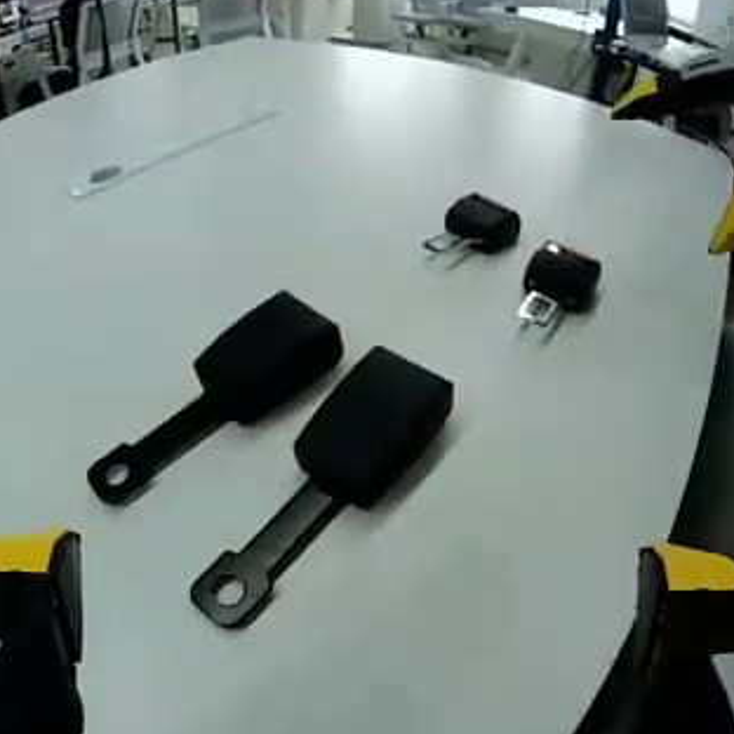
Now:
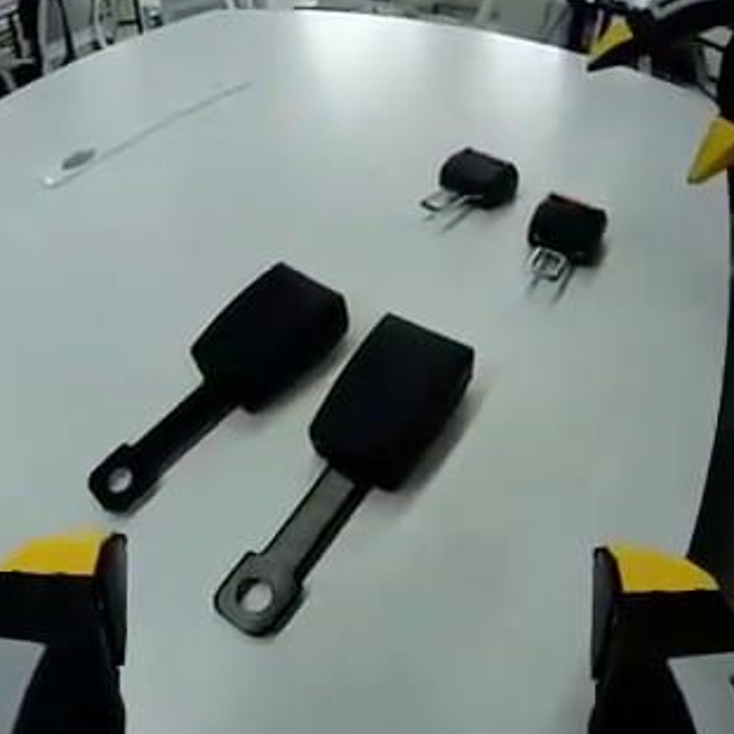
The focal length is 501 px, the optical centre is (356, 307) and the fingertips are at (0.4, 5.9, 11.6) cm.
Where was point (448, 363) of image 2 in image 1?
[429, 395]
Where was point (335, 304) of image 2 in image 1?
[329, 333]
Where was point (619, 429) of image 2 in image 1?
[592, 466]
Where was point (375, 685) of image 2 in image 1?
[335, 686]
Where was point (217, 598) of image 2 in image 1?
[194, 591]
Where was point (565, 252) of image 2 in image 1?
[557, 299]
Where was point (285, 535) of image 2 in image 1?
[263, 538]
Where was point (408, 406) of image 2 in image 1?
[389, 431]
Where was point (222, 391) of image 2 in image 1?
[218, 404]
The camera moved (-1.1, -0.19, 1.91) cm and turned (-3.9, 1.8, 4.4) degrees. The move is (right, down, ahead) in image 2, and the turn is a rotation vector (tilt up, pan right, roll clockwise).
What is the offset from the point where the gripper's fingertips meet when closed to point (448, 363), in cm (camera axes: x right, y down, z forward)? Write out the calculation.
In image 1: (429, 395)
Lens distortion: small
With the camera's turn undone = (429, 395) rotated by (3.9, -1.8, -4.4) degrees = (418, 355)
Disparity in x = 418 - 448 = -30 px
Pixels from centre = 418 - 356 = 62 px
Depth = (focal length * move right - pixels from centre * move ahead) / disparity = (501 * (-1.1) - 62 * 1.91) / (-30) = (-551.1 - 118.42) / (-30) = -669.52 / (-30) = 22.3 cm
Right of the camera = (x - centre x) * depth / focal length = (448 - 356) * 22.3 / 501 = 4.1 cm
Down from the camera = (y - centre y) * depth / focal length = (363 - 307) * 22.3 / 501 = 2.5 cm
From the fingertips = (right, down, depth) - fingertips = (4.1, 2.5, 22.3) - (0.4, 5.9, 11.6) = (3.7, -3.4, 10.7) cm
Between the fingers? no
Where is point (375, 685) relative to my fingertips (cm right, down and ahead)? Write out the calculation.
In image 1: (335, 686)
Lens distortion: significant, but it mostly cancels in the depth
With the camera's turn undone = (335, 686) rotated by (3.9, -1.8, -4.4) degrees = (347, 636)
Disparity in y = 636 - 685 = -49 px
Pixels from centre = 636 - 307 = 329 px
Depth = (focal length * move down - pixels from centre * move ahead) / disparity = (501 * (-0.19) - 329 * 1.91) / (-49) = (-95.19 - 628.39) / (-49) = -723.58 / (-49) = 14.8 cm
Right of the camera ~ 0.7 cm
Down from the camera ~ 14.1 cm
From the fingertips = (right, down, depth) - fingertips = (0.7, 14.1, 14.8) - (0.4, 5.9, 11.6) = (0.3, 8.2, 3.2) cm
Between the fingers? no
